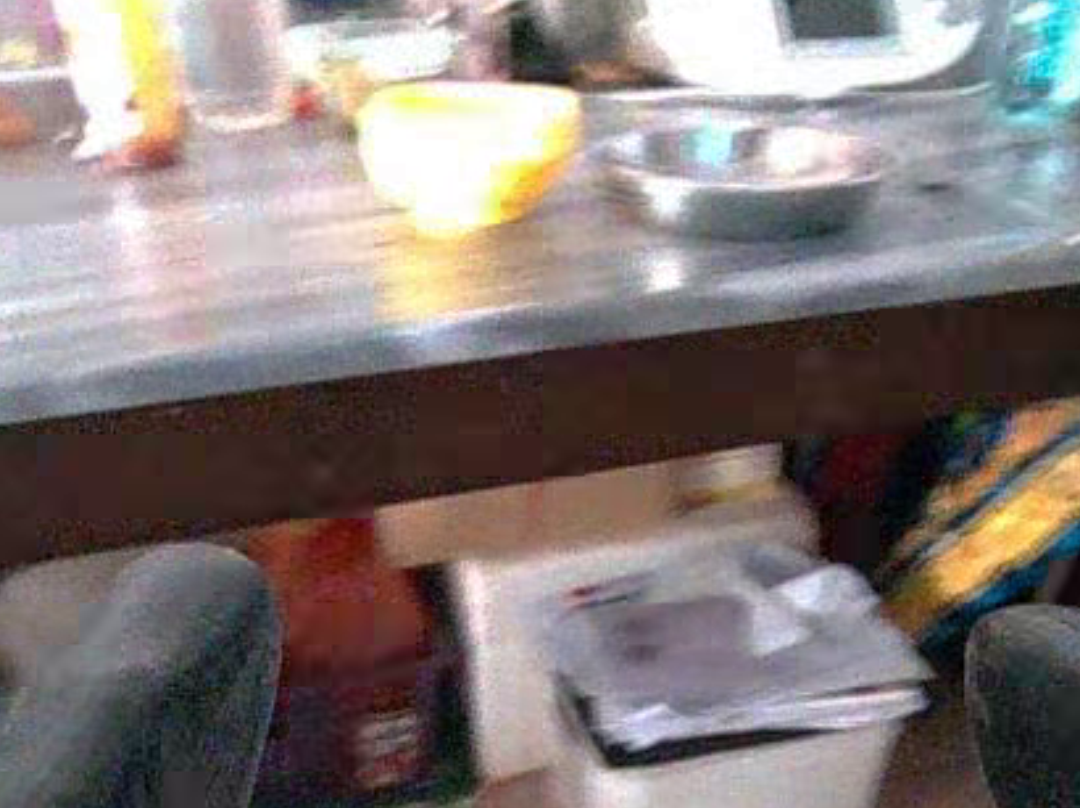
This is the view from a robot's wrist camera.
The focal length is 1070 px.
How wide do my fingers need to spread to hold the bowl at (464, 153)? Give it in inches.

Roughly 4.2 in.

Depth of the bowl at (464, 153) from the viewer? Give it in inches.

Roughly 20.0 in.

